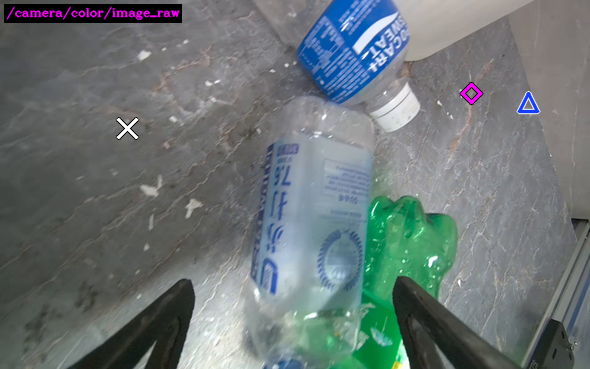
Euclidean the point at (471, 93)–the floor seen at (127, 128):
35.6cm
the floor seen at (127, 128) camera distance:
11.9cm
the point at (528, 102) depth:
32.4cm
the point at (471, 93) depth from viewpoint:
26.1cm
